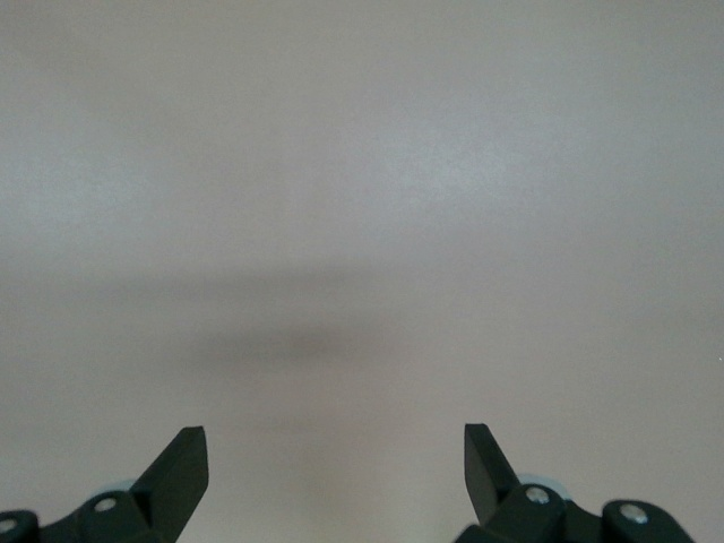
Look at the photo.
How far apart are the point at column 248, row 511 and the point at column 59, row 460 in real space, point to point (cm)?
approx 29.1 centimeters
If I drew a straight line from the point at column 155, row 399 to the point at column 661, row 320, how long would it be (cm)?
roughly 70.7 centimeters
Depth-wise, the point at column 406, row 156 or the point at column 248, row 511: which comes first?
The point at column 406, row 156 is closest.
Camera-to-point at column 155, row 399 range (cm)?
Depth: 62.5 centimeters.
Could you work out the distance between the point at column 208, row 494 and the point at column 161, row 100 (cm)?
Best guess: 56.0 centimeters.
Distance of the point at column 59, row 460 from the lens (cm)?
Roughly 64.5 centimeters.
